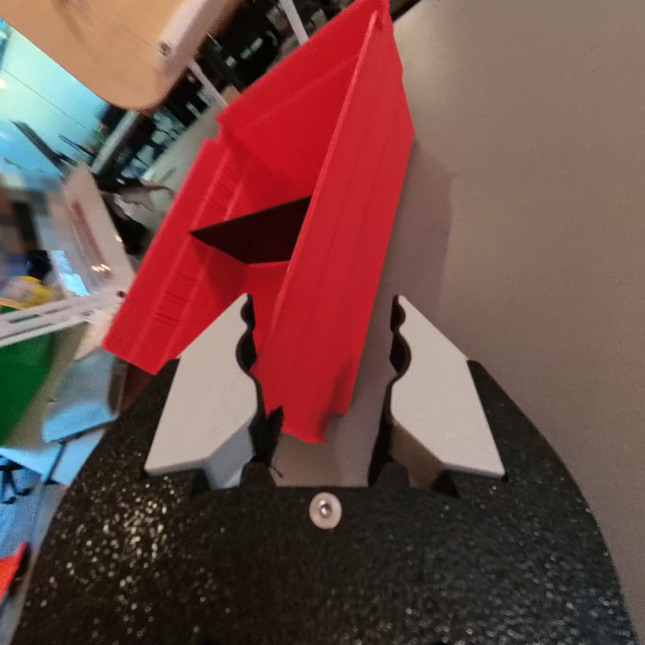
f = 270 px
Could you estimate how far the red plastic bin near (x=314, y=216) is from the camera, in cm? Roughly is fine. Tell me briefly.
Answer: Estimated at 13 cm.
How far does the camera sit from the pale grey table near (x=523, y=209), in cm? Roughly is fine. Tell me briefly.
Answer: 18 cm, roughly.
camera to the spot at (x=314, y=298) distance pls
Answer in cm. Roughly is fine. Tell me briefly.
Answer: The camera is 14 cm from the spot at (x=314, y=298).
